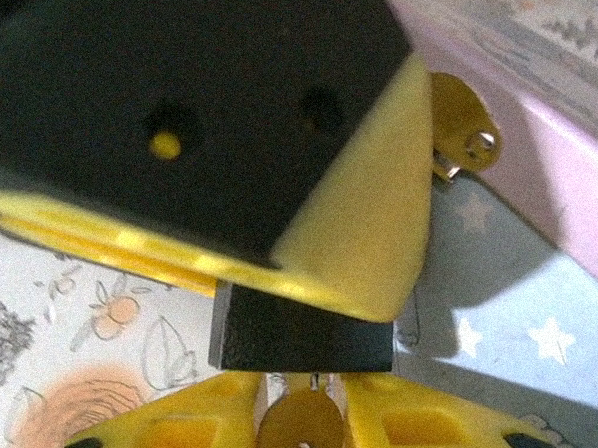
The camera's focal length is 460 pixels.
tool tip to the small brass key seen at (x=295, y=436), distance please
around 20 millimetres
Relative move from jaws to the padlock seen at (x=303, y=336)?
0 millimetres to the right; 24 millimetres up; 13 millimetres back
